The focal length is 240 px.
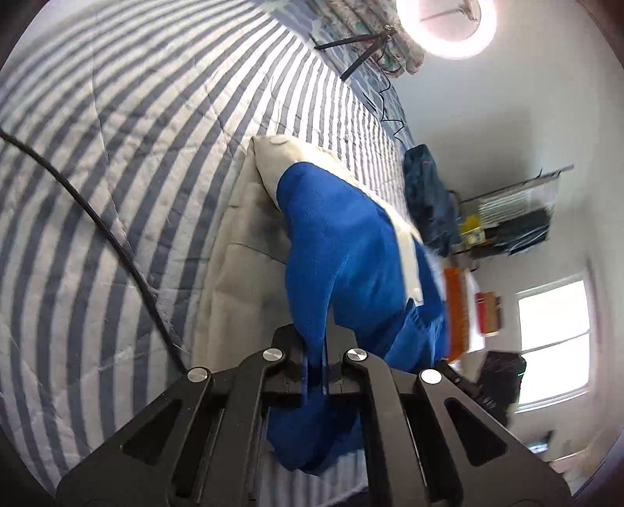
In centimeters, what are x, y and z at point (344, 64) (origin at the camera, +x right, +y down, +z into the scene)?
(9.1, -55.1, 55.7)

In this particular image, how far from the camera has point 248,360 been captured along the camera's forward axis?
7.2cm

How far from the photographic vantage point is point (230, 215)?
0.18m

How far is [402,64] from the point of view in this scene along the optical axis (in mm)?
831

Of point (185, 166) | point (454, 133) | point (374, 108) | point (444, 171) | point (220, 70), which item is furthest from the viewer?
point (444, 171)

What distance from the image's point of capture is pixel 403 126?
0.98m

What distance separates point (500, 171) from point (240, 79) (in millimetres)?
2502

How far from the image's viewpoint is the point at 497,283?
2.60 meters

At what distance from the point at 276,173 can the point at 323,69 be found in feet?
1.31

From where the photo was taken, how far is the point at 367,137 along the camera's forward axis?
0.48 m

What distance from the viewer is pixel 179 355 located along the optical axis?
12.8cm

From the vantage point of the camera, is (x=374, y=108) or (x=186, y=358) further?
(x=374, y=108)

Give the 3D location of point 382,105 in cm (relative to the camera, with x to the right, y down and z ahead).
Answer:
(26.5, -55.4, 77.9)

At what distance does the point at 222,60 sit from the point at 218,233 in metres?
0.21

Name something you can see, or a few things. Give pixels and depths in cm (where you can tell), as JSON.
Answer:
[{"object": "black cable", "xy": [97, 218]}, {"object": "ring light", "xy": [449, 27]}, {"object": "window", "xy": [554, 343]}, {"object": "blue garment", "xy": [343, 249], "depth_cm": 10.7}, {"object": "blue-and-white striped bed quilt", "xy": [117, 155], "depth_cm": 11.5}]

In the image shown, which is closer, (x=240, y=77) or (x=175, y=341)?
(x=175, y=341)

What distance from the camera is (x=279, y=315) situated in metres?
0.15

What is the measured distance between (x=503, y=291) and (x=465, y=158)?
6.740 ft
